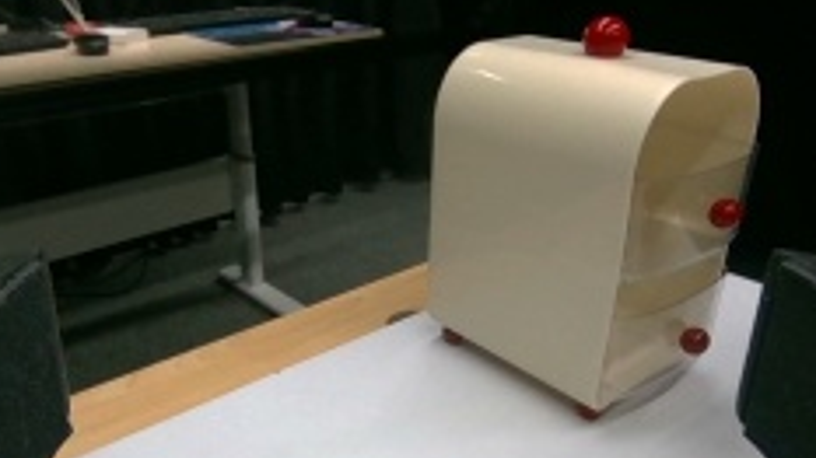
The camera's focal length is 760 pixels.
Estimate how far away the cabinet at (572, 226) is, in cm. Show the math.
Actual size ≈ 22.2 cm
Opposite edges: (534, 379), (623, 23)
Size in the image = √((623 − 534)² + (379 − 23)²) = 367 px
Depth = focal length × actual size ÷ size in the image = 760 × 22.2 ÷ 367 = 46.0 cm
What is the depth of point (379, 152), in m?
2.865
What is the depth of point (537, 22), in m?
1.443
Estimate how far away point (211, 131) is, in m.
2.279
